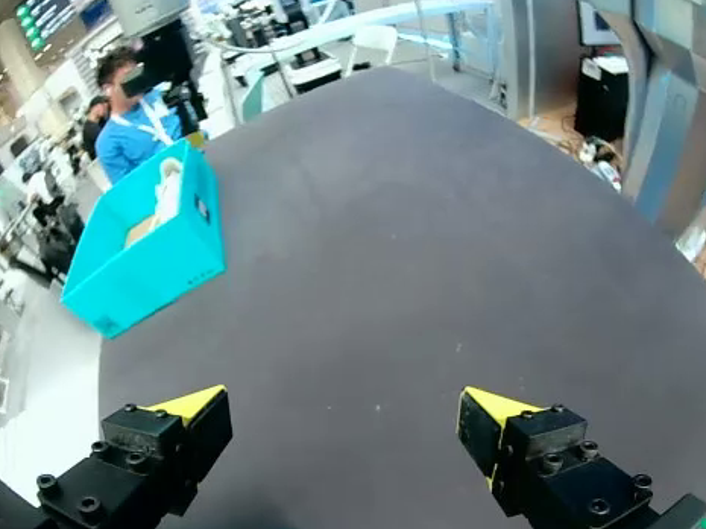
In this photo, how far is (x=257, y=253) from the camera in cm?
51.9

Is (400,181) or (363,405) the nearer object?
(363,405)

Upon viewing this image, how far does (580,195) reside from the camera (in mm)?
417

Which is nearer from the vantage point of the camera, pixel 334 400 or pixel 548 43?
pixel 334 400

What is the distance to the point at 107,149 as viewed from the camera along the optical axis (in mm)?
988

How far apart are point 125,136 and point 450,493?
59.03 inches

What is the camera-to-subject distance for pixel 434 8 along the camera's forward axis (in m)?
1.709

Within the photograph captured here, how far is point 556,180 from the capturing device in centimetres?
44.8

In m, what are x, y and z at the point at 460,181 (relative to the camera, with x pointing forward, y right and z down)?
(0.499, 0.178, -0.137)

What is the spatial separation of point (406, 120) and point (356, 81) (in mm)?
384

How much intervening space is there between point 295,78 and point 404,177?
9.176 ft

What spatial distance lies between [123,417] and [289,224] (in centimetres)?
49.4

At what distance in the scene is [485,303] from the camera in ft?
1.182

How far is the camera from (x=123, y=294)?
0.444 metres

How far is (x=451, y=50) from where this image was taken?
102.42 inches

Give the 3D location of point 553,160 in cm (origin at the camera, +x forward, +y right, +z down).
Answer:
(47.9, 36.4, -19.0)

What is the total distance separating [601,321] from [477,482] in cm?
23.5

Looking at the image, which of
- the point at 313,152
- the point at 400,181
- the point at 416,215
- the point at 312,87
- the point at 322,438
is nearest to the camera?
the point at 322,438

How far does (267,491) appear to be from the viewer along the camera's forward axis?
28.1 cm

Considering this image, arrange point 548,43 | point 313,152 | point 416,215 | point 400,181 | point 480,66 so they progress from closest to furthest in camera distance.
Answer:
1. point 416,215
2. point 400,181
3. point 313,152
4. point 548,43
5. point 480,66

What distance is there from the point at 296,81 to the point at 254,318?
296.7cm

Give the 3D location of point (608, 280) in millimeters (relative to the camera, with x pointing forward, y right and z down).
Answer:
(322, 334, 19)

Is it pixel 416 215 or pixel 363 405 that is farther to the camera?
pixel 416 215
